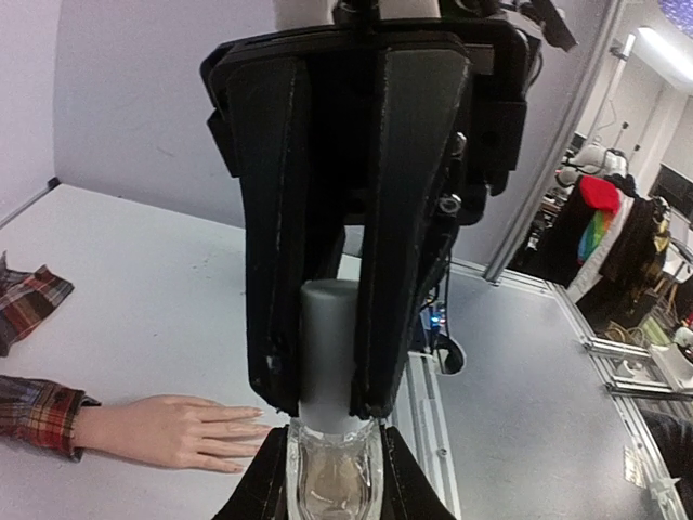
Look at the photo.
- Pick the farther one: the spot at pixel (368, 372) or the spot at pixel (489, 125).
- the spot at pixel (489, 125)
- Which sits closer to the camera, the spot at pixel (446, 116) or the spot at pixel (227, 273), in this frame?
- the spot at pixel (446, 116)
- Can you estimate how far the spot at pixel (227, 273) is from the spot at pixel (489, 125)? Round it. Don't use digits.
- twenty-one inches
